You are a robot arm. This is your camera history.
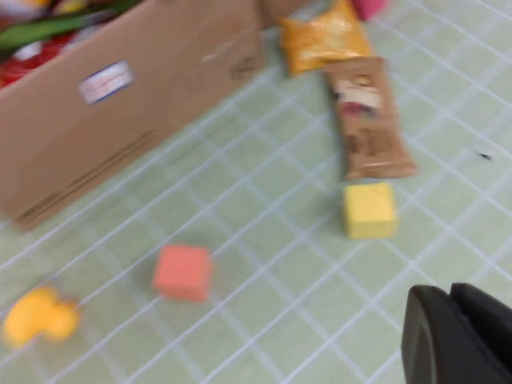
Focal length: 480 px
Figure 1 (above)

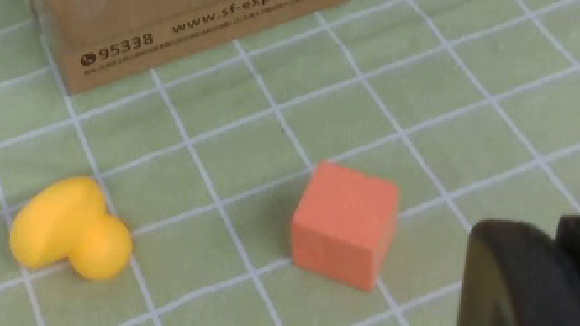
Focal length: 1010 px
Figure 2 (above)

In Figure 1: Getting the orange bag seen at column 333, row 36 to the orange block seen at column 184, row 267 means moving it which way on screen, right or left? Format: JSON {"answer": "left"}
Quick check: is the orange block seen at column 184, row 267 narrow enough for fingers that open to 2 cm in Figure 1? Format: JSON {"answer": false}
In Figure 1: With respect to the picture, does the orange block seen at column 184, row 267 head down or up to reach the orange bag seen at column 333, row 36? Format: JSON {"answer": "up"}
